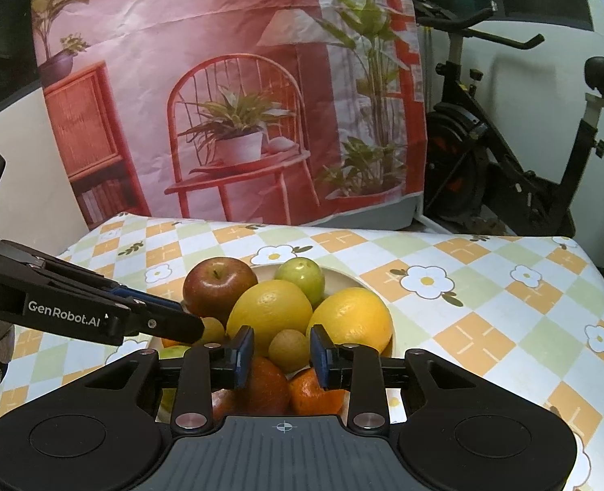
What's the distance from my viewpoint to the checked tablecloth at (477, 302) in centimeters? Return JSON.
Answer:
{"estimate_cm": 24.8}
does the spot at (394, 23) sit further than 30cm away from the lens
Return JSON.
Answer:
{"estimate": true}
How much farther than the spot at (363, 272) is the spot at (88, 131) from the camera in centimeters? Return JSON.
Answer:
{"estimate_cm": 32.2}
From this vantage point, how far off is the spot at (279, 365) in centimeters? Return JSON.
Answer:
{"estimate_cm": 17.6}
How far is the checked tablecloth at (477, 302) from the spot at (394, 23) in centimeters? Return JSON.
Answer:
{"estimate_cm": 103.5}
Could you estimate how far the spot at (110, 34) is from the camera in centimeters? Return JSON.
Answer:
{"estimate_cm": 54.3}
